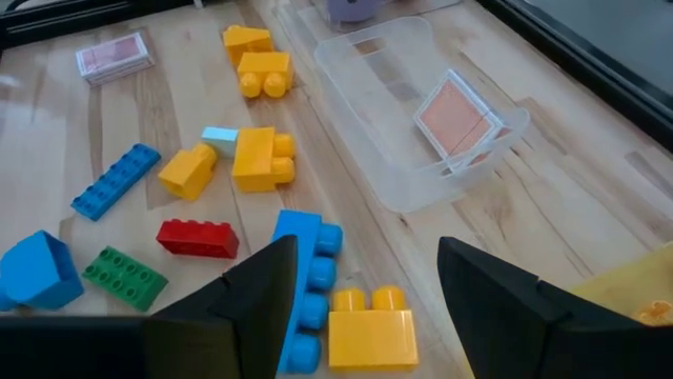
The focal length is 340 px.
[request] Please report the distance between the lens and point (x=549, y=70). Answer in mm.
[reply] 448 mm.
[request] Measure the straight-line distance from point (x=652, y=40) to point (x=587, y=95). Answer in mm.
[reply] 2189 mm.
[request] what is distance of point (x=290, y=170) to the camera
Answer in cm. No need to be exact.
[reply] 35 cm.
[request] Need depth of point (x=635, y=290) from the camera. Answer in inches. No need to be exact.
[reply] 11 in.
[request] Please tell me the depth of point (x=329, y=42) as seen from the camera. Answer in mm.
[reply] 367 mm.
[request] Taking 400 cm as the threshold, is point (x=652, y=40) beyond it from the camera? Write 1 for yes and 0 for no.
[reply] 0
